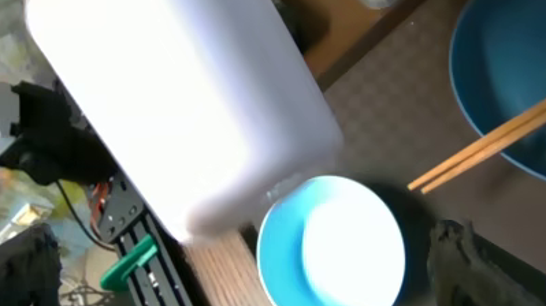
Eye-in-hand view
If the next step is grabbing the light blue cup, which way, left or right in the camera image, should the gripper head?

right

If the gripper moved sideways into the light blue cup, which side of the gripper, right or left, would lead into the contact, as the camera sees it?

right

